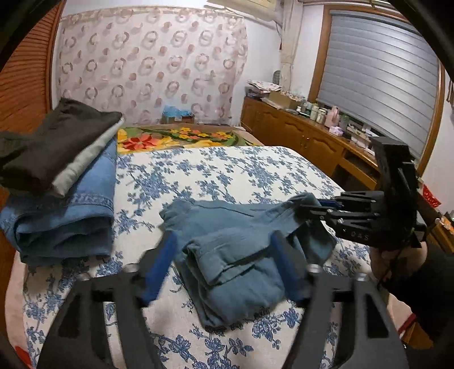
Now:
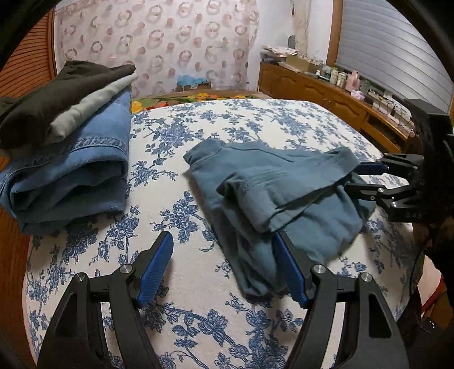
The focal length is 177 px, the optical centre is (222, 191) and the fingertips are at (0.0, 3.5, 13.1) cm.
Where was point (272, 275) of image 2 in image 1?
[224, 313]
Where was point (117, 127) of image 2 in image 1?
[105, 184]
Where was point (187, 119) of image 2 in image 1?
[165, 168]
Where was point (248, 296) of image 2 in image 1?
[206, 327]
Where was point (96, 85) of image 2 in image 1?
[87, 139]
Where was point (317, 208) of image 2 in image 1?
[267, 261]
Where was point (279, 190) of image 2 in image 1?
[229, 252]
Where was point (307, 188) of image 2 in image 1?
[256, 247]
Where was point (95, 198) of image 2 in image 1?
[87, 243]
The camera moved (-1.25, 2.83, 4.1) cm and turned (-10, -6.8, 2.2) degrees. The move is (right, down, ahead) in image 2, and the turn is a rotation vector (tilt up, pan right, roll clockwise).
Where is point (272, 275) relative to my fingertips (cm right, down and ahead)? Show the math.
In image 1: (224, 313)
Lens distortion: too large to triangulate
Depth by eye: about 10.0 cm
Right of the camera: about 3.2 cm
Down from the camera: about 5.3 cm
From the fingertips = (right, down, depth) - fingertips = (3.2, 5.3, 10.0) - (0.0, 3.5, 13.1) = (3.2, 1.8, -3.1) cm
Would the fingertips close on that exact spot? maybe
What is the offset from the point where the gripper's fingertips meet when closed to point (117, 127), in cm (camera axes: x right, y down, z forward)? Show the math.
In image 1: (105, 184)
Lens distortion: too large to triangulate
Depth by eye: about 13.9 cm
Right of the camera: about -10.0 cm
Down from the camera: about -6.1 cm
From the fingertips = (right, down, depth) - fingertips = (-10.0, -6.1, 13.9) - (0.0, 3.5, 13.1) = (-10.0, -9.6, 0.8) cm
Would the fingertips close on that exact spot? no
